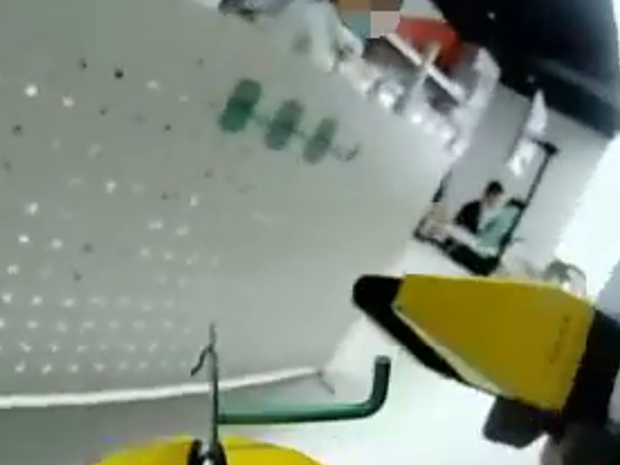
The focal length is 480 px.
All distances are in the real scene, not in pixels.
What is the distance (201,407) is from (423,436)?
14.27 inches

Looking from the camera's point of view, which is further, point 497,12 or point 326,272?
point 497,12

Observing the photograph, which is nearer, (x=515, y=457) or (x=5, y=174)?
(x=5, y=174)

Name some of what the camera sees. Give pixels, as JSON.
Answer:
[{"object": "hook assembly", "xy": [304, 412]}]

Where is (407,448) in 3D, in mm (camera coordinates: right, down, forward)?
(151, 301, 623)

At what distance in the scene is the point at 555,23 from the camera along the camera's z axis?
3.486m

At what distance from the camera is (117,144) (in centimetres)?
29.5

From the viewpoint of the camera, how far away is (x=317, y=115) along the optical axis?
0.407 meters

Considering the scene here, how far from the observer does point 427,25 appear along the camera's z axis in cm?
416.0

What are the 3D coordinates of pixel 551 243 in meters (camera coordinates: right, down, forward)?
(2.804, 0.150, 4.997)

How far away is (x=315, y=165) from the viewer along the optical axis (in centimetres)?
43.9

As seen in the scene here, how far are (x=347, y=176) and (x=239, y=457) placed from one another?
407 mm

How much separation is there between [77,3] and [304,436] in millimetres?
507

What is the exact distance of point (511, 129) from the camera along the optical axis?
503.8 centimetres

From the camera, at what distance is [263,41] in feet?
1.077

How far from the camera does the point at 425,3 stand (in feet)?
13.527

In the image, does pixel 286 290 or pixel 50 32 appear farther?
pixel 286 290

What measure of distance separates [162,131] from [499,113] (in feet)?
17.990
